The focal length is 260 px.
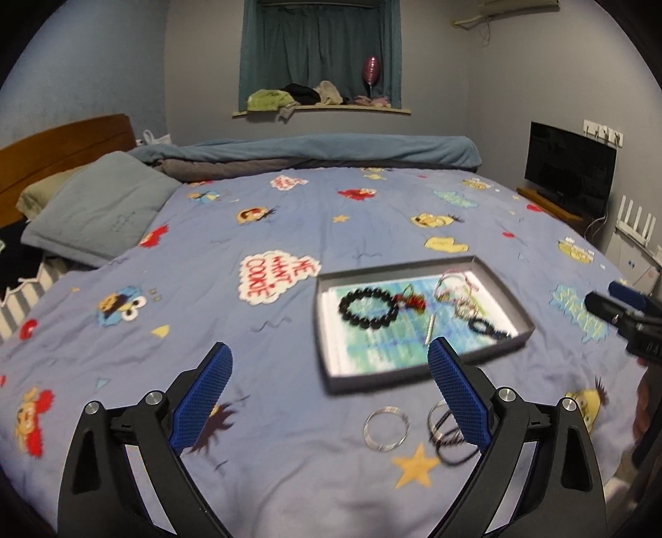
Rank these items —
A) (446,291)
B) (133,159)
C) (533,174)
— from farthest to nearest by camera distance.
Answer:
(533,174)
(133,159)
(446,291)

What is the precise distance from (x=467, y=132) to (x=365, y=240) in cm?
247.6

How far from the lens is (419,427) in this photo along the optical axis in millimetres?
221

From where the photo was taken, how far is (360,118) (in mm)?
2012

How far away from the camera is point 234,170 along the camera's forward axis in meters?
1.03

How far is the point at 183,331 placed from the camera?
1.095 feet

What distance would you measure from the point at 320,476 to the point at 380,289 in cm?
28.3

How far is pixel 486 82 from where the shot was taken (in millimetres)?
1519

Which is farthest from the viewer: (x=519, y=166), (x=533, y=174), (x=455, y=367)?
(x=519, y=166)

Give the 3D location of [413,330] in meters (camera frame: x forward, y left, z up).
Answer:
(0.338, -0.115, -0.080)

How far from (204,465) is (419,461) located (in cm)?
21.4

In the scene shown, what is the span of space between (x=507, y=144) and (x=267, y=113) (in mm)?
2059

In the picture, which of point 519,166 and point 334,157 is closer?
point 334,157

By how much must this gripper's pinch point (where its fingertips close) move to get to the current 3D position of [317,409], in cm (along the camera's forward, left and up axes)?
(11.9, 1.5, -11.4)

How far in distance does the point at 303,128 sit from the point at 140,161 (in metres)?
1.53

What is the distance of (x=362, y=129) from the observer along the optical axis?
2072 millimetres

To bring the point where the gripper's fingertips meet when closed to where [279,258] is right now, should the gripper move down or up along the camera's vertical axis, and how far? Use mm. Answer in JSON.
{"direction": "up", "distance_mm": 63}

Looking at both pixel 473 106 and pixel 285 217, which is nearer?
pixel 285 217

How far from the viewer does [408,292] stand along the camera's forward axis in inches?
15.76

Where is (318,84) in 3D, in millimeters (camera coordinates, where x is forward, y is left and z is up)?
(2170, 131, 2015)

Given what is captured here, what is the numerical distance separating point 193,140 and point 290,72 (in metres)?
1.26

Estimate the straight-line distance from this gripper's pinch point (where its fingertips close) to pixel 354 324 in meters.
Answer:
0.23

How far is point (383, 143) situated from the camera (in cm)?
113.0

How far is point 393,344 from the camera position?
32.1cm

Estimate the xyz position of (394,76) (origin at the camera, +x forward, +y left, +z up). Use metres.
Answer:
(1.794, -0.584, 1.824)

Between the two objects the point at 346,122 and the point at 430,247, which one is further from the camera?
the point at 346,122

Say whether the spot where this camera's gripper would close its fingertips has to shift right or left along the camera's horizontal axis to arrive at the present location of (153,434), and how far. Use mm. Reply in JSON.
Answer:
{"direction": "left", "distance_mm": 48}
